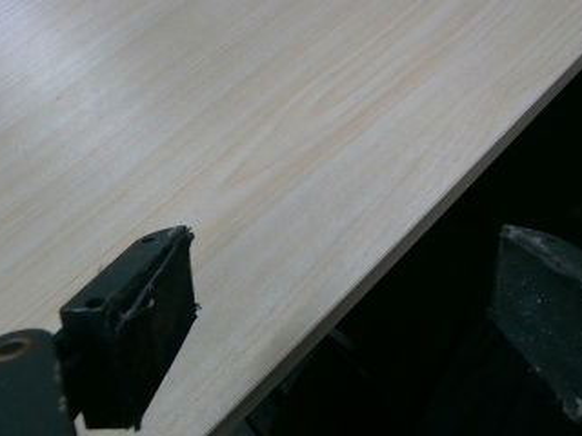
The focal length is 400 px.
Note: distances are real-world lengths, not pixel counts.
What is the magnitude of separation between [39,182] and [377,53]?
16.3 cm

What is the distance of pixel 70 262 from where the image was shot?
15.8 cm

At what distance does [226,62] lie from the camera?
0.194m

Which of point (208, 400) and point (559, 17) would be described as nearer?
point (208, 400)

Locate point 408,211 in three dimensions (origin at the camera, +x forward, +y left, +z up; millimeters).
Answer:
(136, -41, 2)

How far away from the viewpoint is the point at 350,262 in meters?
0.133

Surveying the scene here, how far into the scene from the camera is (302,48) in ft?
0.615

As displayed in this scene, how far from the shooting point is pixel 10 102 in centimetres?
21.5

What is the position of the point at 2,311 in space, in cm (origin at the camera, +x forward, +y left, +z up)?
(15.4, 10.9, -3.6)

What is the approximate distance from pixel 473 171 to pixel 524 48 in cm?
6.4

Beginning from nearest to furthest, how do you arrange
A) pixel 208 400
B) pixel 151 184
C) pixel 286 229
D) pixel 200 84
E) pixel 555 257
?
pixel 555 257 < pixel 208 400 < pixel 286 229 < pixel 151 184 < pixel 200 84

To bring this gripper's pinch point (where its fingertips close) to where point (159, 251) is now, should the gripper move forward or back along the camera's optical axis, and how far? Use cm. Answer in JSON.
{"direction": "back", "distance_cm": 3.3}

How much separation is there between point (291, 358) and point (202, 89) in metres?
0.129

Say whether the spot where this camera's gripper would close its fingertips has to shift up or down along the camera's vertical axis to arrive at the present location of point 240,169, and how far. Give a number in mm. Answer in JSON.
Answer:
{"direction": "up", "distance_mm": 27}

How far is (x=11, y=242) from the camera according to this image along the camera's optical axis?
0.170 meters

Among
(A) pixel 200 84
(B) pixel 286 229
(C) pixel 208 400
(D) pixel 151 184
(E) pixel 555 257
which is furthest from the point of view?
(A) pixel 200 84

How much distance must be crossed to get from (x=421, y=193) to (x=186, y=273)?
87 millimetres

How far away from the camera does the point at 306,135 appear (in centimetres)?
16.2

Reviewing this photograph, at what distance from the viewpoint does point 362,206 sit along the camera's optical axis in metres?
0.141

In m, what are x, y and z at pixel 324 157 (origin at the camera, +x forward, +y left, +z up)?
(0.155, -0.013, 0.024)

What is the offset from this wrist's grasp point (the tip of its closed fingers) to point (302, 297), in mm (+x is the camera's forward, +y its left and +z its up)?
(18, 11, -19)

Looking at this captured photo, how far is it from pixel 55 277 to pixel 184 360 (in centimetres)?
6.7

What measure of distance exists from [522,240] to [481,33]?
0.407ft

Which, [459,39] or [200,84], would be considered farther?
[200,84]

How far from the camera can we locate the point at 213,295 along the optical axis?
13.8 cm

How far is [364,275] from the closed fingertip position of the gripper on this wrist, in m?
0.022

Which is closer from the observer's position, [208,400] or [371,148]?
[208,400]
